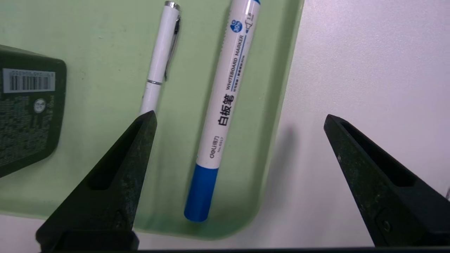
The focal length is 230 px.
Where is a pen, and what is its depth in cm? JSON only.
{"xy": [244, 10], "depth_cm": 12.2}
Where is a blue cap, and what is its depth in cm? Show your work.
Pixel: (195, 209)
Opposite edges: (189, 191), (212, 196)
Apparent span = √((212 − 189)² + (196 − 191)²) = 24 px
Actual span ≈ 1.5 cm
Depth = focal length × actual span ÷ apparent span = 230 × 1.5 ÷ 24 = 14.4 cm
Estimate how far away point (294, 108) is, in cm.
15.0
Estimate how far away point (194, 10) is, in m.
0.135
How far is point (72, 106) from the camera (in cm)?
14.4
